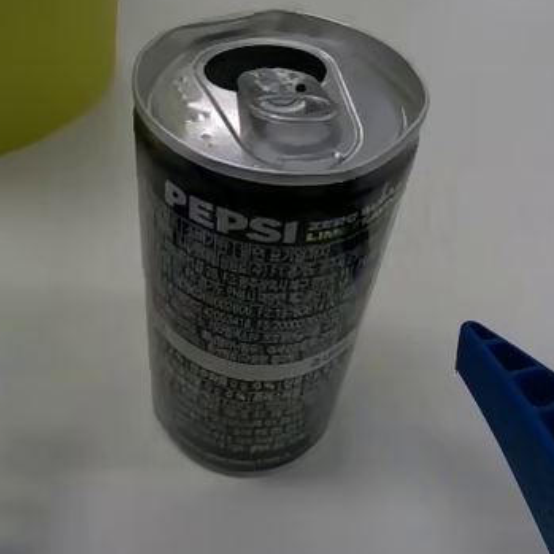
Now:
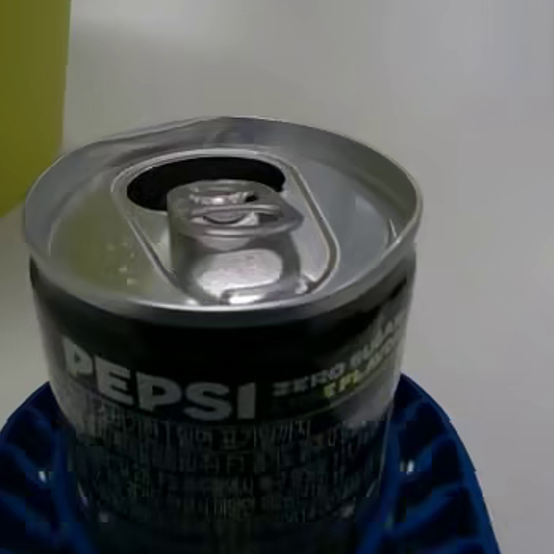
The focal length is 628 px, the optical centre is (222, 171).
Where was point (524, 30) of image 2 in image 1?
out of view
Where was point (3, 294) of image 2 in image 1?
[76, 183]
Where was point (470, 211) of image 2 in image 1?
[485, 117]
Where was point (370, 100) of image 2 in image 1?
[398, 24]
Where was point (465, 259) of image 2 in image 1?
[477, 156]
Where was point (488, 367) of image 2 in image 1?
[490, 239]
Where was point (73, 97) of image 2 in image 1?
[126, 27]
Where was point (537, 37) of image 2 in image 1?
out of view
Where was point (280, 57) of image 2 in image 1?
out of view
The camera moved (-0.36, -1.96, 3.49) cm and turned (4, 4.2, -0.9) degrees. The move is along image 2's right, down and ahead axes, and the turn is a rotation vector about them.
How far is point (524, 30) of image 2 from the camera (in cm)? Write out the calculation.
Match in image 1: out of view, so can't triangulate
Estimated depth ≈ 42.2 cm
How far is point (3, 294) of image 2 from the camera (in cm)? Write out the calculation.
Match in image 1: (76, 183)
Lens distortion: small
Corrected for the turn = (76, 183) rotated by (-4, -4.2, 0.9) degrees = (25, 225)
Parallax in y = 225 - 294 = -69 px
Pixels from centre = 225 - 171 = 54 px
Depth = (focal length * move down - pixels from centre * move ahead) / parallax = (628 * (-1.96) - 54 * 3.49) / (-69) = (-1230.88 - 188.46) / (-69) = -1419.34 / (-69) = 20.6 cm
